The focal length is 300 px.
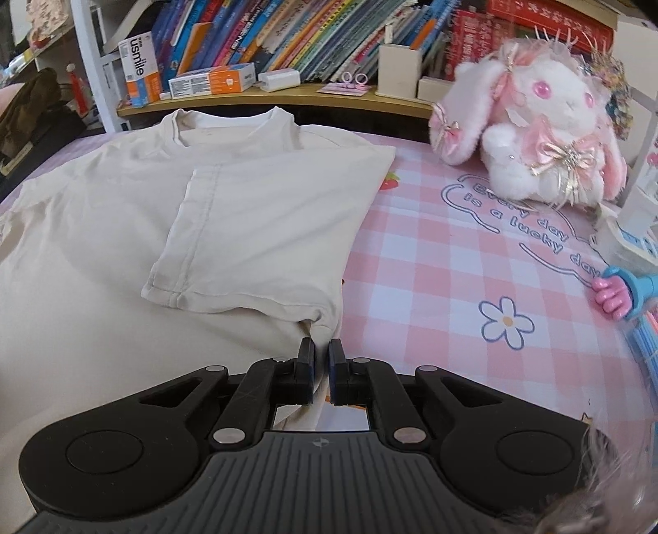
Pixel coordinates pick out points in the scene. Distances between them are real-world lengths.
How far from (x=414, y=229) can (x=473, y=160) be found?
0.528 feet

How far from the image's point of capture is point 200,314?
0.545 ft

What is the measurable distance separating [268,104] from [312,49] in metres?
0.11

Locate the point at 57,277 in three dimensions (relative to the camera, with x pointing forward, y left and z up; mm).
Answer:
(190, 220, -4)

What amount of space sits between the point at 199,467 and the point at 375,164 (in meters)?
0.29

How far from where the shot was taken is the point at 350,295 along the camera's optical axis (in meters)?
0.20

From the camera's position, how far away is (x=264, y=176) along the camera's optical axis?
0.913 ft

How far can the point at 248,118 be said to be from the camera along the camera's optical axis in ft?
1.19

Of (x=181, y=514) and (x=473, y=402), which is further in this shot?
(x=473, y=402)

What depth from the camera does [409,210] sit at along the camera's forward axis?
0.822 feet

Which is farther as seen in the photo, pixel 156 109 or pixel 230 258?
pixel 156 109

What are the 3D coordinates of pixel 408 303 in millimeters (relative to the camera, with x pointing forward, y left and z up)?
(189, -58, -19)

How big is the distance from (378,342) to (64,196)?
0.43 meters

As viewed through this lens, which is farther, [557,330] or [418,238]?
[418,238]

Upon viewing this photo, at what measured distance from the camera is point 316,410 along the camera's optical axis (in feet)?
0.43

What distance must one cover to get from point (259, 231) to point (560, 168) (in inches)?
11.13

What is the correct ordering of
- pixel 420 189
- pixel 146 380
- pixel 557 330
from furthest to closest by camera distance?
pixel 420 189
pixel 557 330
pixel 146 380

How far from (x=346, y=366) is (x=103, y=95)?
66.0 cm

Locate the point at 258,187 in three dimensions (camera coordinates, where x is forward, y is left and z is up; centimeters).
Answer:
(26.8, 5.5, 7.8)

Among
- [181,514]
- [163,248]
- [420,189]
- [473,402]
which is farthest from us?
[420,189]

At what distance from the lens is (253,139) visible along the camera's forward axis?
0.34 m

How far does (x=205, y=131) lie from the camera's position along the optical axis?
368 millimetres

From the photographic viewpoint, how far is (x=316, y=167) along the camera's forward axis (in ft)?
0.93
